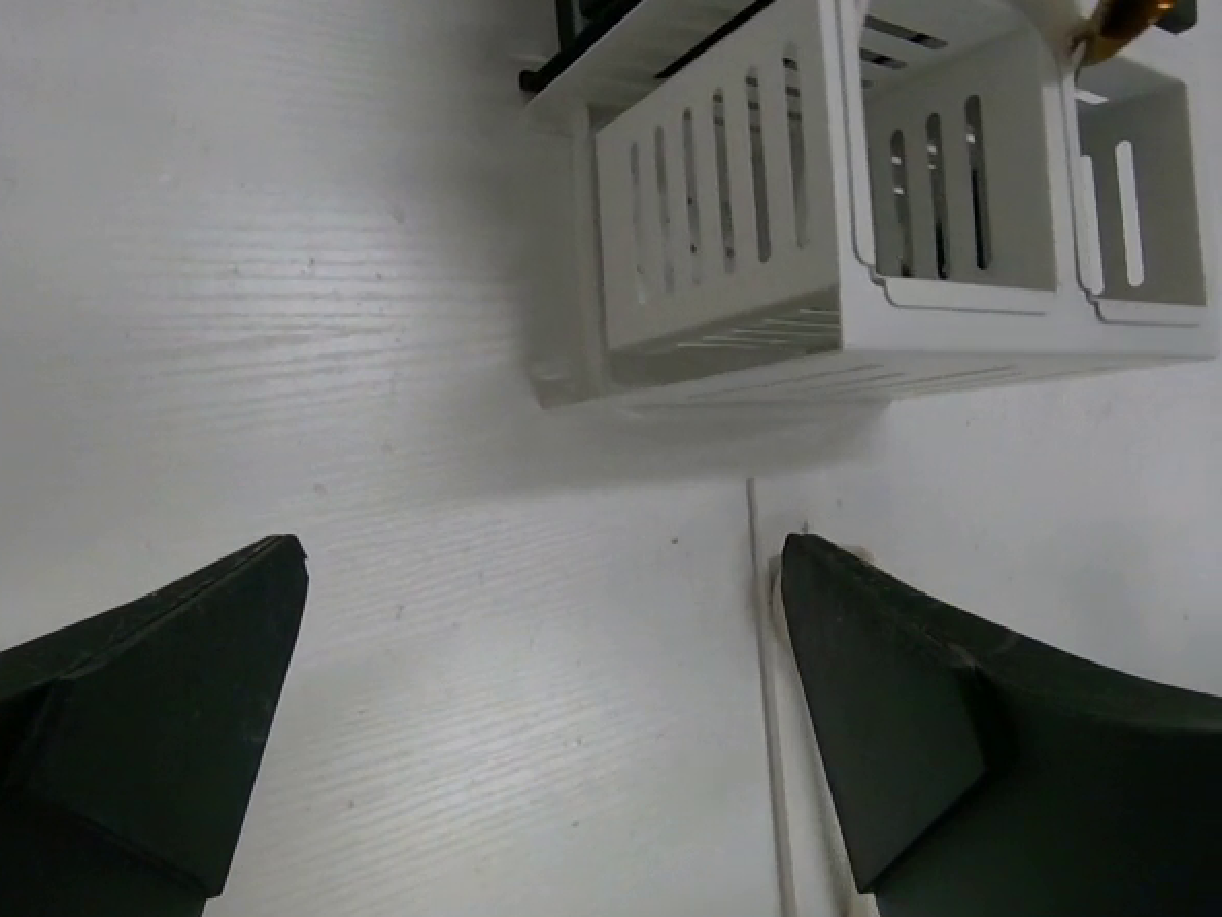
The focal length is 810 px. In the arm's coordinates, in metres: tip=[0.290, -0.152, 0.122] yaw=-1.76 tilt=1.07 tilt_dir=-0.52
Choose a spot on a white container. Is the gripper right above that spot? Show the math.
White container: pixel (728, 207)
Where the gripper would land: (362, 548)
Offset right in the image: about 0.077 m
Offset up in the image: about 0.094 m
Image right, in the arm's axes = (cos(yaw), sin(yaw)) = (cos(-1.76), sin(-1.76)) = (-0.188, -0.982)
Image up, in the arm's axes = (-sin(yaw), cos(yaw)) = (0.982, -0.188)
Move = offset right * image right + offset up * image up = 0.077 * (-0.188, -0.982) + 0.094 * (0.982, -0.188) = (0.078, -0.093) m
Target = tip + move = (0.290, -0.152) + (0.078, -0.093) = (0.368, -0.245) m
Length of the move = sqrt(0.078^2 + (-0.093)^2) = 0.121 m
Lined up (within 0.02 m)? 0.121 >= 0.02, so no
